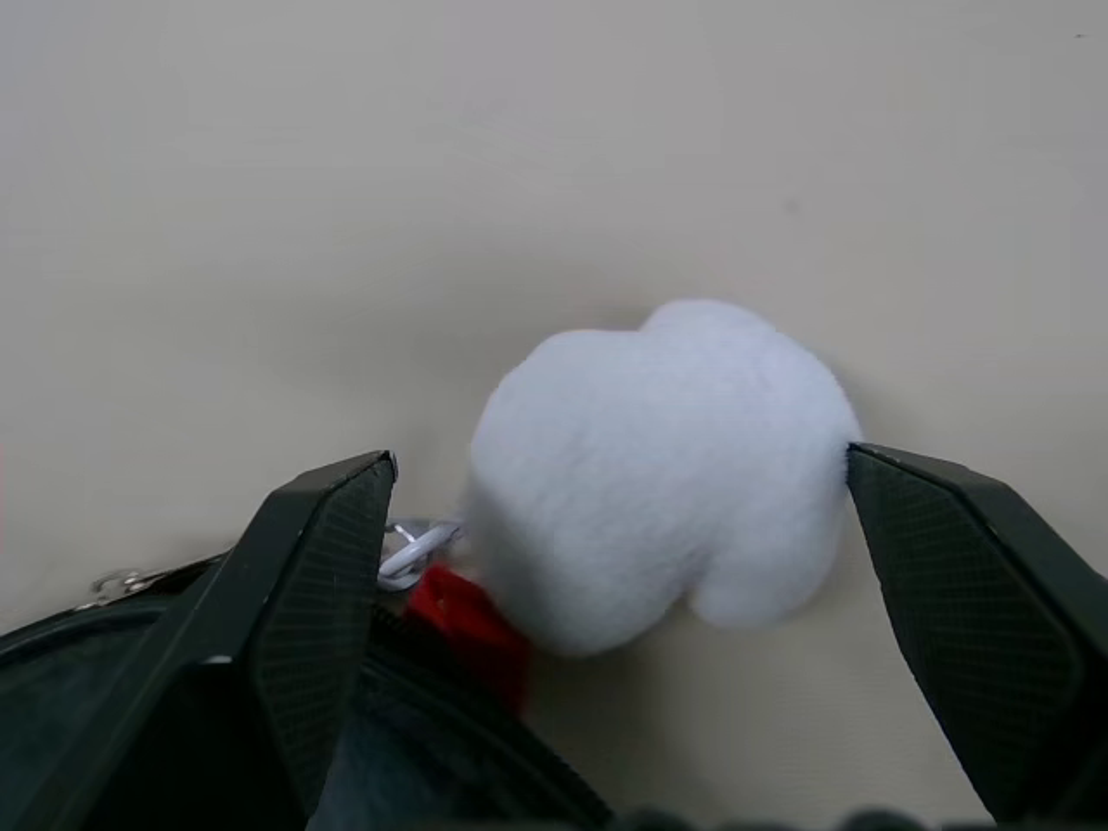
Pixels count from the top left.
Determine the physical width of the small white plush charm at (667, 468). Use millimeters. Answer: 41
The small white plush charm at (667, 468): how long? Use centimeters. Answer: 6.1
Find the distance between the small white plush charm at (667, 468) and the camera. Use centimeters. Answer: 9.2
